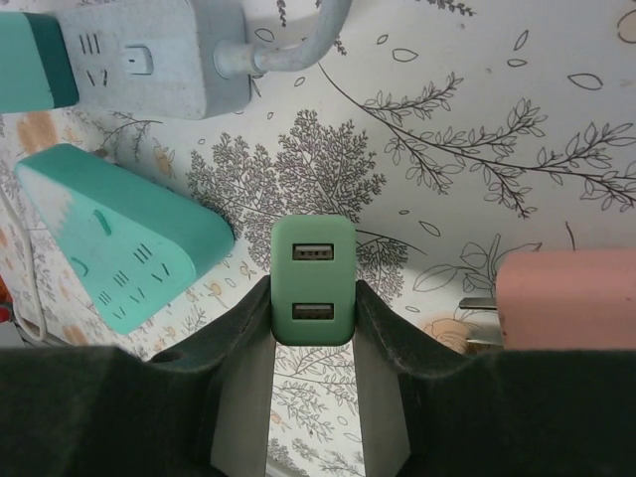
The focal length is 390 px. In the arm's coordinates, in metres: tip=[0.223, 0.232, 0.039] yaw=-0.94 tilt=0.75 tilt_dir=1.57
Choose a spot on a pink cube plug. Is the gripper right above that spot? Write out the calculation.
Pink cube plug: pixel (566, 299)
Where the gripper would land: (354, 259)
Gap right in the picture ≈ 0.079 m
Gap up in the picture ≈ 0.025 m, ignoring height (the point only appears below the landing spot because of the viewpoint)
Picture right, in the arm's axes = (cos(yaw), sin(yaw)) = (cos(-0.94), sin(-0.94)) = (0.590, -0.808)
Picture up, in the arm's axes = (-sin(yaw), cos(yaw)) = (0.808, 0.590)
Move = gap right × picture right + gap up × picture up = 0.079 × (0.590, -0.808) + 0.025 × (0.808, 0.590) = (0.067, -0.049) m
Target = tip + move = (0.223, 0.232) + (0.067, -0.049) = (0.290, 0.183) m
Distance to move = √(0.067² + (-0.049)²) = 0.083 m
Lined up (within 0.02 m)? 0.083 ≥ 0.02, so no
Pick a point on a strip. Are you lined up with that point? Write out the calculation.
Strip: pixel (150, 55)
Where the gripper would land: (354, 259)
Gap right in the picture ≈ -0.079 m
Gap up in the picture ≈ 0.080 m
Picture right, in the arm's axes = (cos(yaw), sin(yaw)) = (cos(-0.94), sin(-0.94)) = (0.590, -0.808)
Picture up, in the arm's axes = (-sin(yaw), cos(yaw)) = (0.808, 0.590)
Move = gap right × picture right + gap up × picture up = -0.079 × (0.590, -0.808) + 0.080 × (0.808, 0.590) = (0.018, 0.111) m
Target = tip + move = (0.223, 0.232) + (0.018, 0.111) = (0.241, 0.343) m
Distance to move = √(0.018² + 0.111²) = 0.112 m
Lined up (within 0.02 m)? 0.112 ≥ 0.02, so no
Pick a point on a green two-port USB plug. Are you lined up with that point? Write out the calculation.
Green two-port USB plug: pixel (313, 281)
Where the gripper would land: (354, 259)
Gap right in the picture ≈ 0.016 m, ignoring height (the point only appears left of the landing spot because of the viewpoint)
Gap up in the picture ≈ 0.019 m, ignoring height (the point only appears below the landing spot because of the viewpoint)
Picture right, in the arm's axes = (cos(yaw), sin(yaw)) = (cos(-0.94), sin(-0.94)) = (0.590, -0.808)
Picture up, in the arm's axes = (-sin(yaw), cos(yaw)) = (0.808, 0.590)
Move = gap right × picture right + gap up × picture up = 0.016 × (0.590, -0.808) + 0.019 × (0.808, 0.590) = (0.025, -0.002) m
Target = tip + move = (0.223, 0.232) + (0.025, -0.002) = (0.248, 0.230) m
Distance to move = √(0.025² + (-0.002)²) = 0.025 m
Lined up (within 0.02 m)? 0.025 ≥ 0.02, so no
